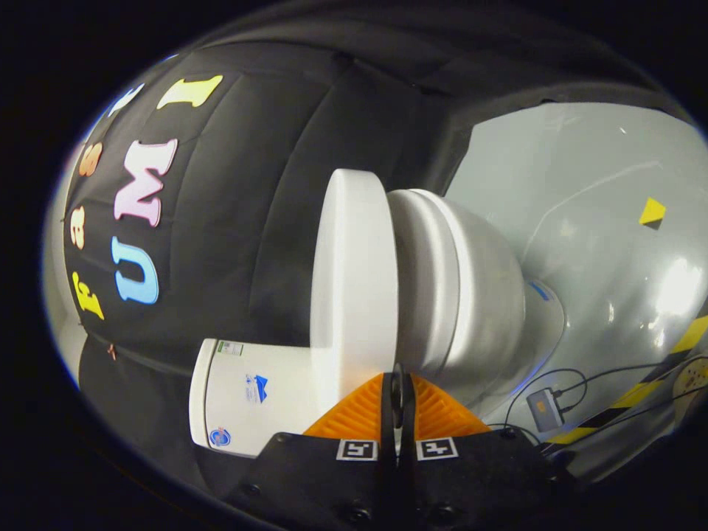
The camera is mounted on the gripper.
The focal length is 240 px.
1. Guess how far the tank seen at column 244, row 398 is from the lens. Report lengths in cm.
39.7
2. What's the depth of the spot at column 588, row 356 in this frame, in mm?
205
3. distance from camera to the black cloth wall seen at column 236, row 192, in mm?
714
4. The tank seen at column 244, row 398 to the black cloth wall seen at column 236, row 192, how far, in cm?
68.7
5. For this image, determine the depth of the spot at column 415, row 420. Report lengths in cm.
8.2
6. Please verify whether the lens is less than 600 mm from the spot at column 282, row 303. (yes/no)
no
